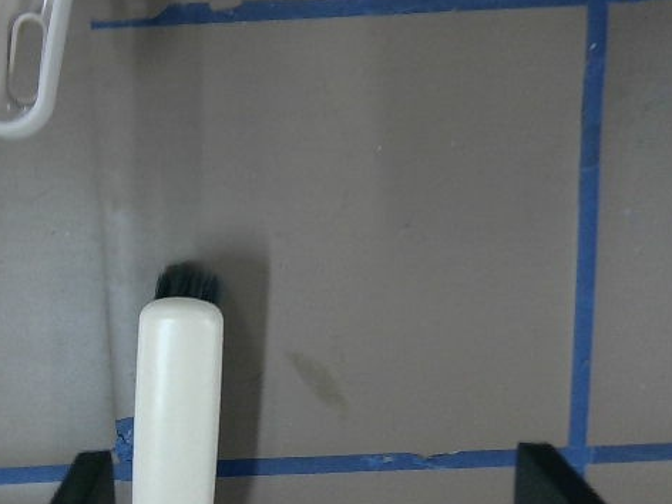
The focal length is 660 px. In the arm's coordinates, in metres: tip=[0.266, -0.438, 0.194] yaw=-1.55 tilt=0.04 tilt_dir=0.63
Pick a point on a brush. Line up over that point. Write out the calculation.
Brush: pixel (180, 329)
Where the gripper would land: (291, 297)
Error right in the image: about -0.054 m
Error up in the image: about -0.005 m
Image right, in the arm's axes = (cos(yaw), sin(yaw)) = (cos(-1.55), sin(-1.55)) = (0.021, -1.000)
Image up, in the arm's axes = (-sin(yaw), cos(yaw)) = (1.000, 0.021)
Move = error right * image right + error up * image up = -0.054 * (0.021, -1.000) + (-0.005) * (1.000, 0.021) = (-0.006, 0.054) m
Goal = tip + move = (0.266, -0.438) + (-0.006, 0.054) = (0.260, -0.384) m
Length of the move = sqrt((-0.006)^2 + 0.054^2) = 0.054 m
Lined up before the move (within 0.02 m)? 0.054 >= 0.02, so no
